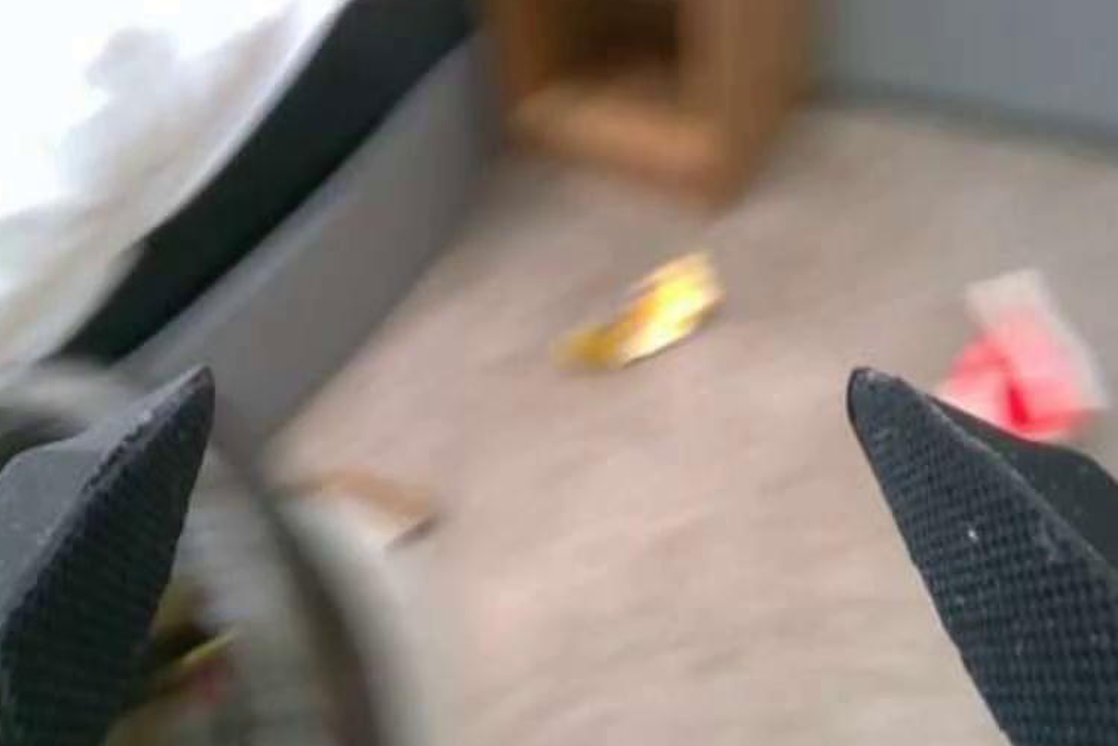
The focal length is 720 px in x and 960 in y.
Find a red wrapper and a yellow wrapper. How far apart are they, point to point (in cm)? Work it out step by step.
Red wrapper: pixel (1023, 361), depth ≈ 74.7 cm
Yellow wrapper: pixel (645, 314), depth ≈ 97.7 cm
Difference across the image ≈ 34.6 cm
Depth difference = 97.7 − 74.7 = 23.0 cm
Distance = √(difference across the image² + depth difference²) = √(34.6² + 23.0²) = 41.5 cm
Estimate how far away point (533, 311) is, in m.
1.080
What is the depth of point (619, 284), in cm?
107.2
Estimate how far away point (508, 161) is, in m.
1.334
